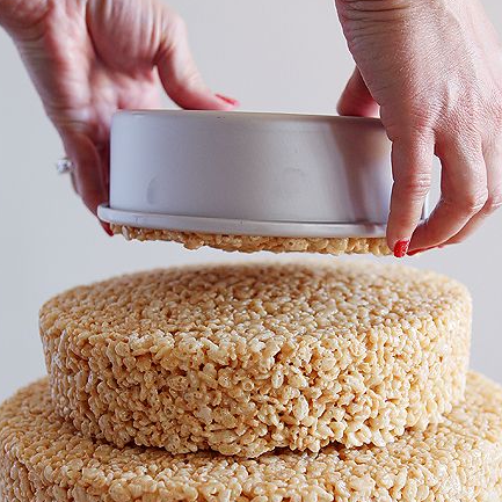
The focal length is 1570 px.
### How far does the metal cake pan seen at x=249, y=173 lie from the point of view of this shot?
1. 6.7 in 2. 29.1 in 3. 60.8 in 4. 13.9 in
2. 29.1 in

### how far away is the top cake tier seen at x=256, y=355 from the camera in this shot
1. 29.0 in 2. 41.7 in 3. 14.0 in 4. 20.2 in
1. 29.0 in

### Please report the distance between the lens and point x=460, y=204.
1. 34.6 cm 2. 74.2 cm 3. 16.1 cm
2. 74.2 cm

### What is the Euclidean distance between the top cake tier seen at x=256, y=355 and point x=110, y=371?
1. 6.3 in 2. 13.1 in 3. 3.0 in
3. 3.0 in

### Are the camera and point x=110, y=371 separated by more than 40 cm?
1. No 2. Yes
2. Yes

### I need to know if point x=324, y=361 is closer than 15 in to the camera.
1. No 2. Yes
1. No

